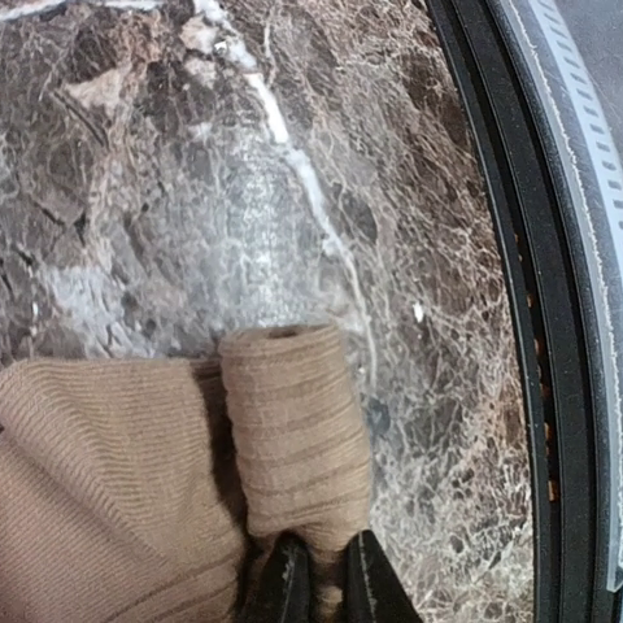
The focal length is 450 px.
1. To get the ribbed fabric at (x=101, y=509) straight ahead of the gripper, up or down in its camera view?
up
2. Camera view: the ribbed fabric at (x=101, y=509) left or right of the gripper?
left
